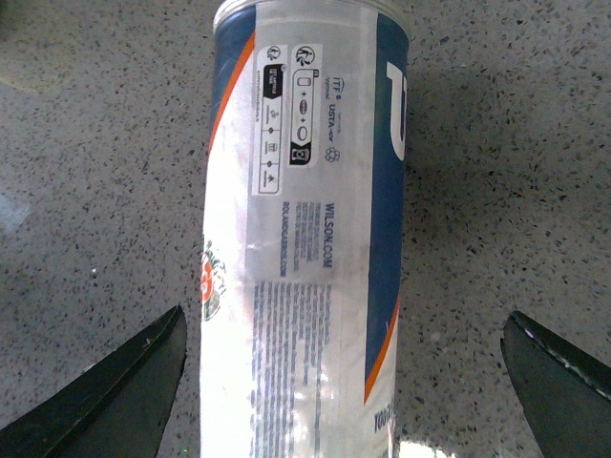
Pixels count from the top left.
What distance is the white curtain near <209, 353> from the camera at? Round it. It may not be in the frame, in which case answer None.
None
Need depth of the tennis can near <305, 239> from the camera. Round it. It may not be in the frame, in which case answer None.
roughly 10 centimeters
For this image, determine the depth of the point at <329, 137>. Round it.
roughly 10 centimeters
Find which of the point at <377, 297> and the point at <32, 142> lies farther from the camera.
the point at <32, 142>
